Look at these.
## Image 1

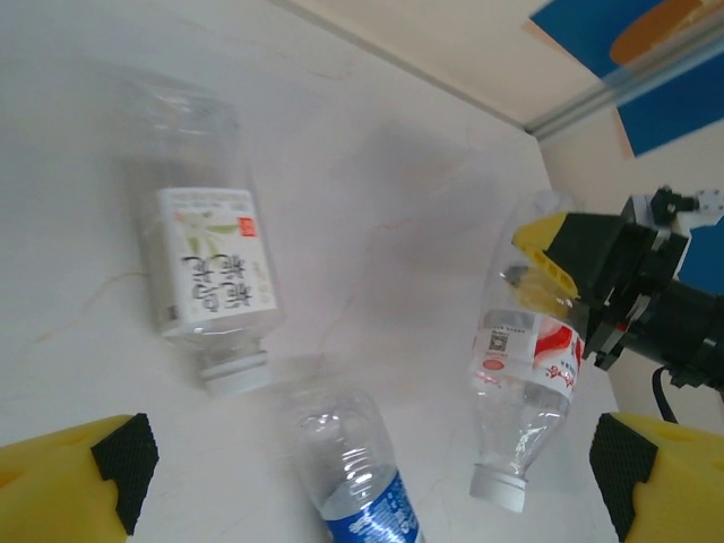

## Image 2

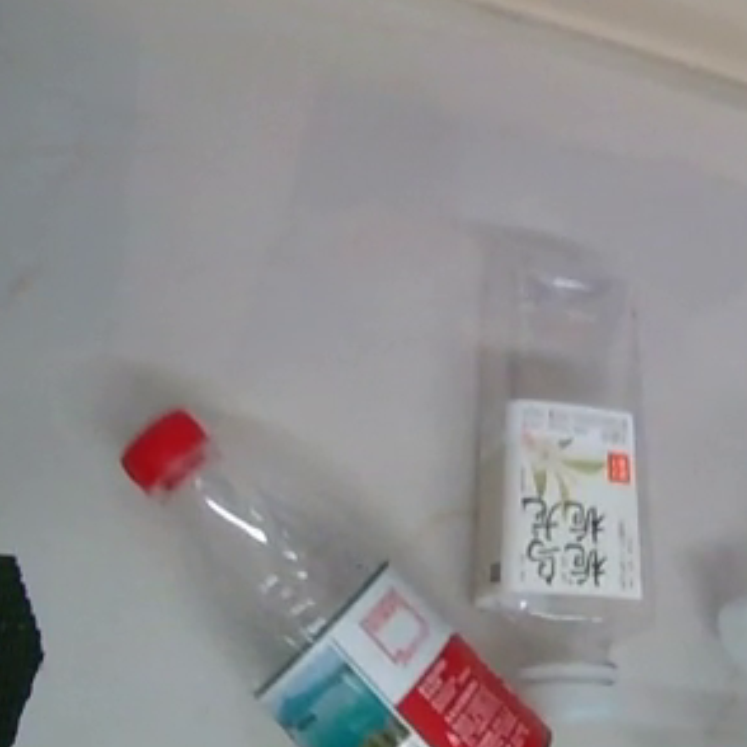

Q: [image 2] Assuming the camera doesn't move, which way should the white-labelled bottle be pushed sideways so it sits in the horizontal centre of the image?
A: left
